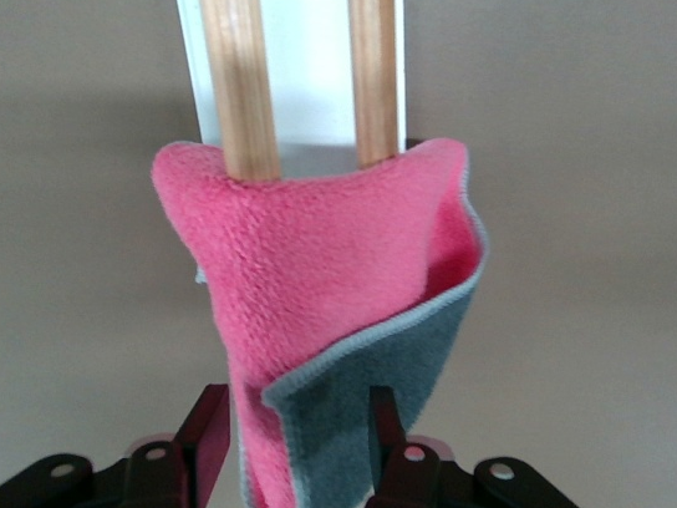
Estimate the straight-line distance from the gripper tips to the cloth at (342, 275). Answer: It's 2.2 in.
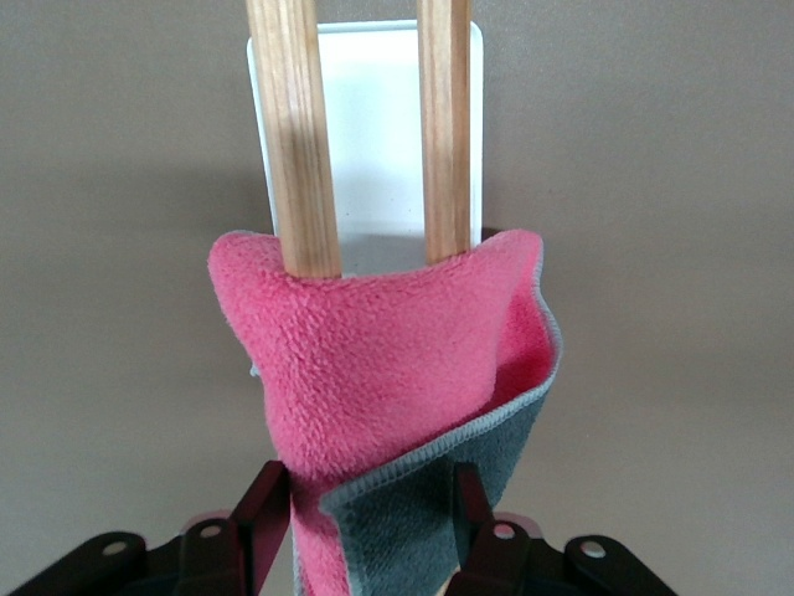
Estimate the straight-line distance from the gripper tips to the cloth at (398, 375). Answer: It's 2.1 in.
